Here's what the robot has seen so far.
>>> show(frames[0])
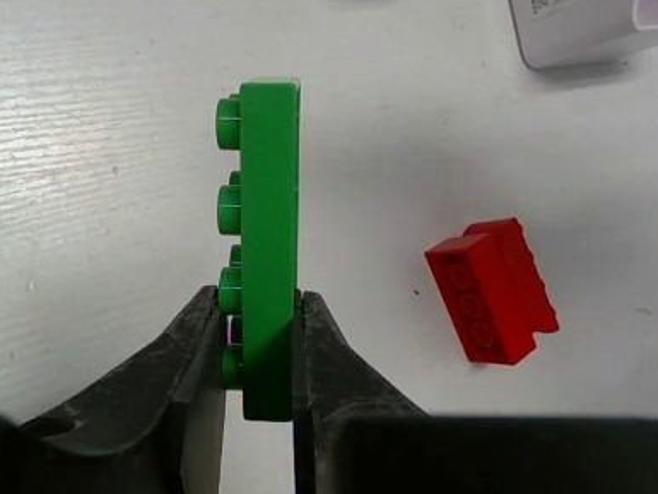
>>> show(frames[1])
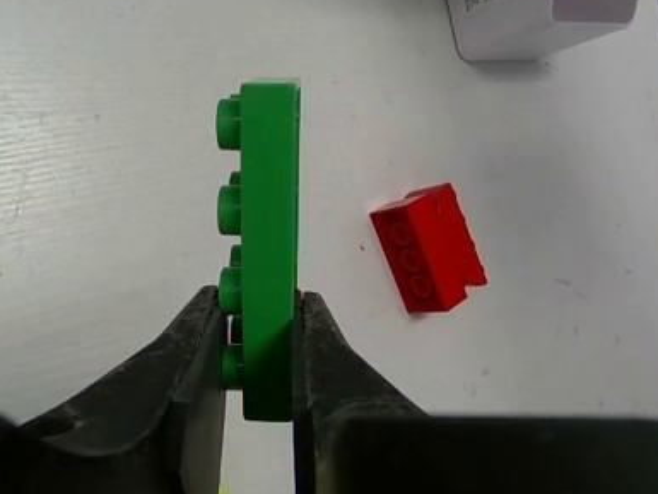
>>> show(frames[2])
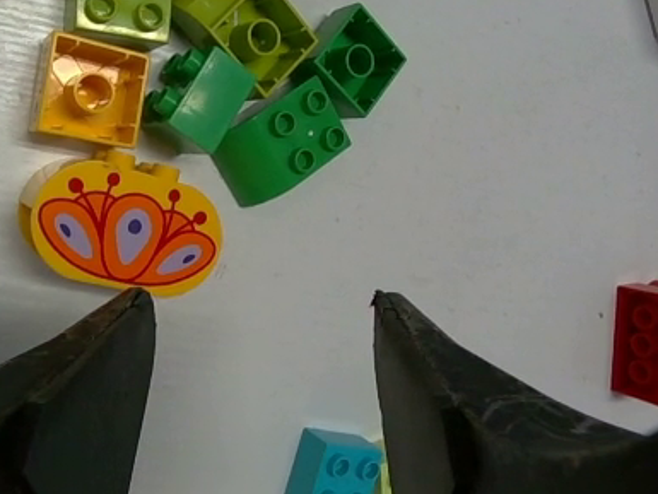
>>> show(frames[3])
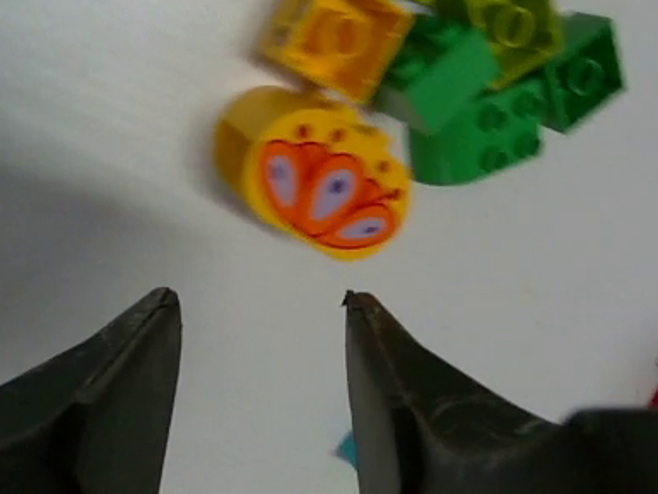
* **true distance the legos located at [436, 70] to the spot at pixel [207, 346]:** 12.8 cm
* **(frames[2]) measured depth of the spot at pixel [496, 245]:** 34.5 cm
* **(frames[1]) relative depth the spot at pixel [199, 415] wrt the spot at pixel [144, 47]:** -22.6 cm
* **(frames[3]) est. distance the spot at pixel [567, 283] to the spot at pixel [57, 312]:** 23.9 cm
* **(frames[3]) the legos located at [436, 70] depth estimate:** 20.9 cm
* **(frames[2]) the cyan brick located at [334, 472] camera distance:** 28.1 cm
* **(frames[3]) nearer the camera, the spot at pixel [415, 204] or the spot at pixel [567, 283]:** The spot at pixel [415, 204]
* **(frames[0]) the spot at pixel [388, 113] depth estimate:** 34.6 cm
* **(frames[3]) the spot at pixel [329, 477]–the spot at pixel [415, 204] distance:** 13.6 cm
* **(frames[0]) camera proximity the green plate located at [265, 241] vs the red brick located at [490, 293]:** The green plate
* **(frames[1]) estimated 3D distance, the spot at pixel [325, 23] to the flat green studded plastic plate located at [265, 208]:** 29.3 cm
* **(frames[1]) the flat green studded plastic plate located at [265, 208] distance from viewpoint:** 11.9 cm
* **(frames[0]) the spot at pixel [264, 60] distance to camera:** 31.0 cm
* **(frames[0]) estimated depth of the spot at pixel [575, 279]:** 40.8 cm
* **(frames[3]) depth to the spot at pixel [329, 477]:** 31.4 cm
